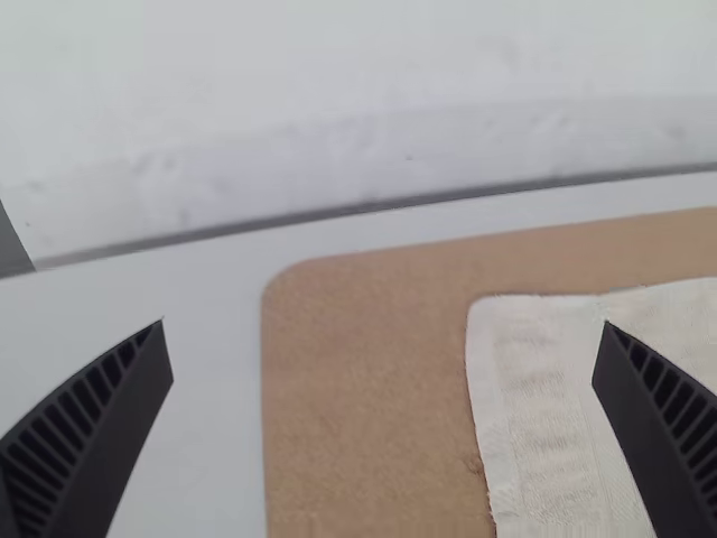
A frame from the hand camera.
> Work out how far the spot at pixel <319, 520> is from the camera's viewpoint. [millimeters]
roughly 314 mm
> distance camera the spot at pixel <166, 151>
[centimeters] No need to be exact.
roughly 73 cm
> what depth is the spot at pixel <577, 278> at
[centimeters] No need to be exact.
roughly 43 cm
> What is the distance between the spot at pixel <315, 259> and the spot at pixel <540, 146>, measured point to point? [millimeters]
roughly 482 mm
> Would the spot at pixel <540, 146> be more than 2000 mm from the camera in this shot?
nope
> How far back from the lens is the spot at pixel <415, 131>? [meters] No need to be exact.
roughly 0.78 m
